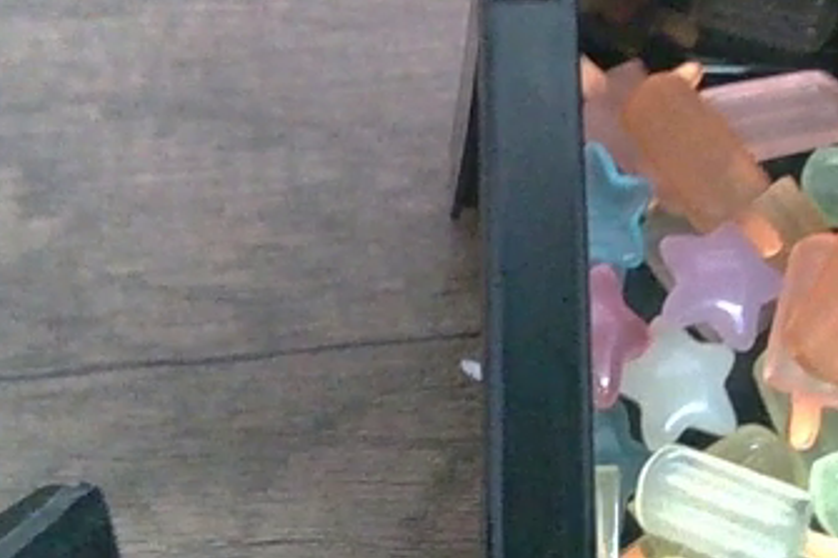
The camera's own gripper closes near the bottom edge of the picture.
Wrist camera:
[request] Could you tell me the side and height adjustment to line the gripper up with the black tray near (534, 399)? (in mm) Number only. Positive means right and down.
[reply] [+3, -16]
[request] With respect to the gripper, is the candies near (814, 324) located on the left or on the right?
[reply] right
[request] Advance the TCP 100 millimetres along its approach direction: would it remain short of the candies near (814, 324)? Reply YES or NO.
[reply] NO
